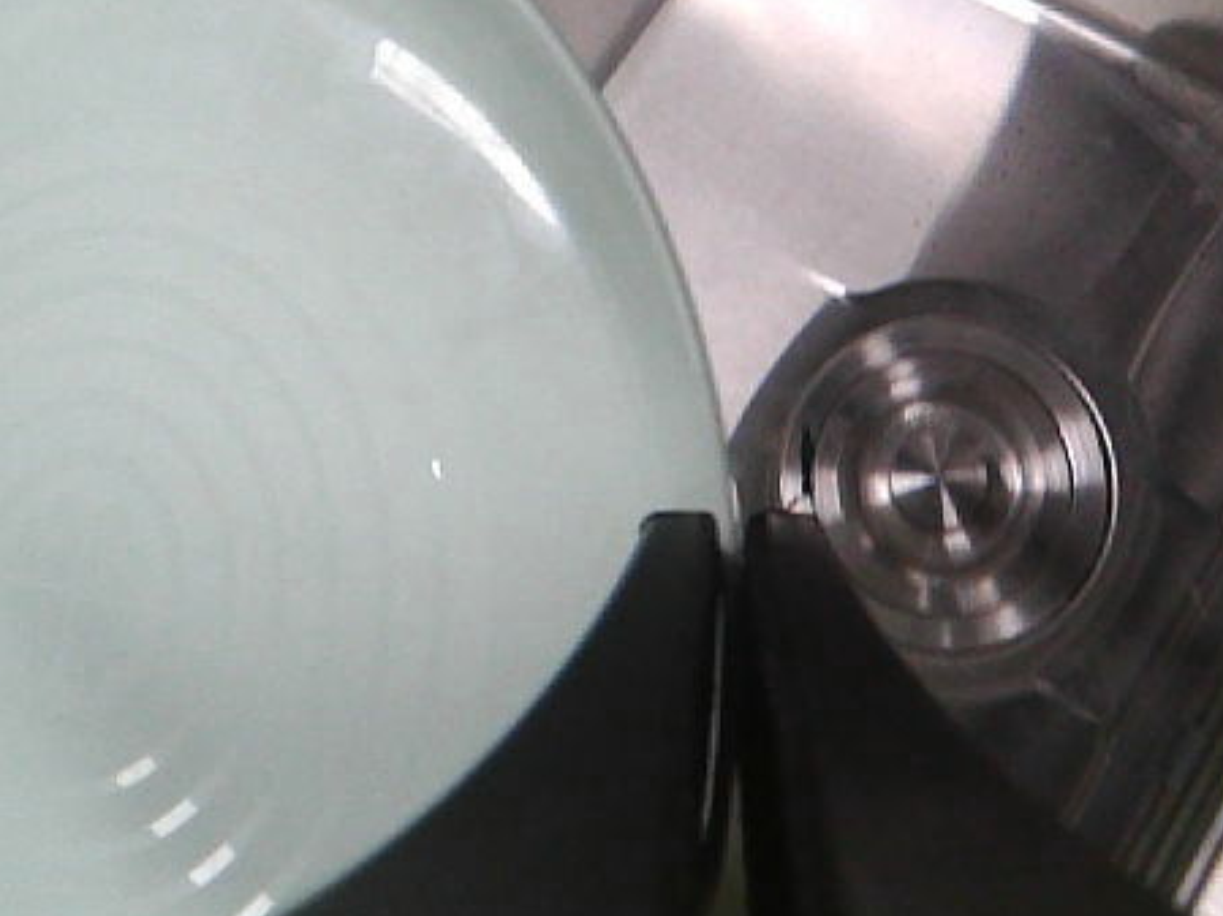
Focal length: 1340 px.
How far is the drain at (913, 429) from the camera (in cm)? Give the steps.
Physical size ≈ 12.0 cm
Edges: (806, 333), (1091, 589)
Size in pixels = √((1091 - 806)² + (589 - 333)²) = 383 px
Depth = focal length × physical size / size in pixels = 1340 × 12.0 / 383 = 42.0 cm
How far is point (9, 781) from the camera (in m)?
0.165
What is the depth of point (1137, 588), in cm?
39.6
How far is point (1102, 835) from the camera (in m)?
0.376
